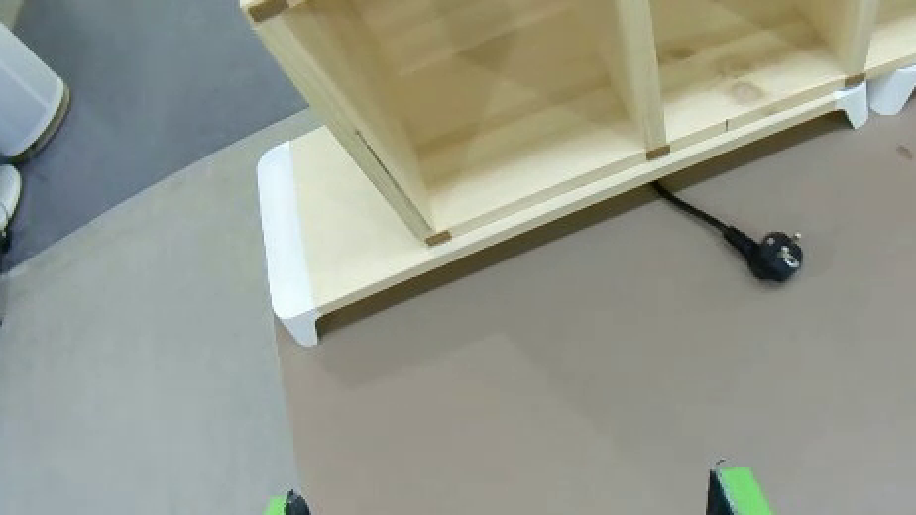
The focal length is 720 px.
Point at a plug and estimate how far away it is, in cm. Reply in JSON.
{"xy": [774, 258], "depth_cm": 56.0}
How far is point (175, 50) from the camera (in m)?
2.147
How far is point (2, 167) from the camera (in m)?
2.053
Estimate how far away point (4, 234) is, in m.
1.970
